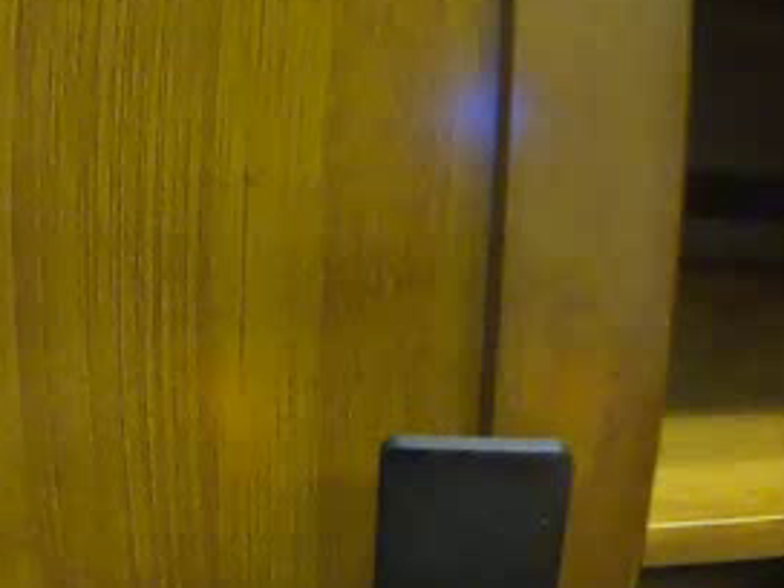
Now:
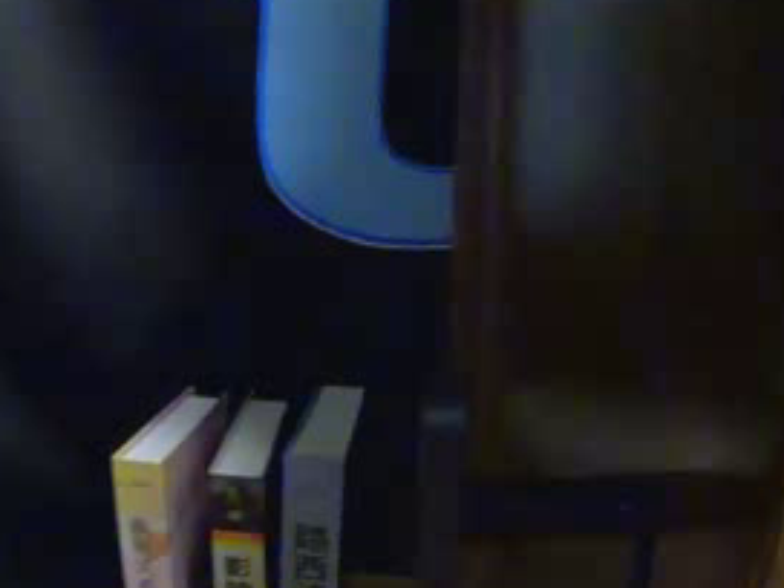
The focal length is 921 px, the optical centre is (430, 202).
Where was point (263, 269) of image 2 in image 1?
out of view
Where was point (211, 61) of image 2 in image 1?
out of view
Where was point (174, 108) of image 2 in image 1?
out of view
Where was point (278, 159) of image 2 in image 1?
out of view
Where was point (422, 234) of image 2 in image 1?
out of view
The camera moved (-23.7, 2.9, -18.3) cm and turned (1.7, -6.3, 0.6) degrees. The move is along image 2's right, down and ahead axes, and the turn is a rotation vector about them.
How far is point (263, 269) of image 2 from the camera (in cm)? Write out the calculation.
Match in image 1: out of view, so can't triangulate
Estimated depth ~ 79.6 cm
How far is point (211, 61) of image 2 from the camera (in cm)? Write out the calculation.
Match in image 1: out of view, so can't triangulate
Estimated depth ~ 76.8 cm
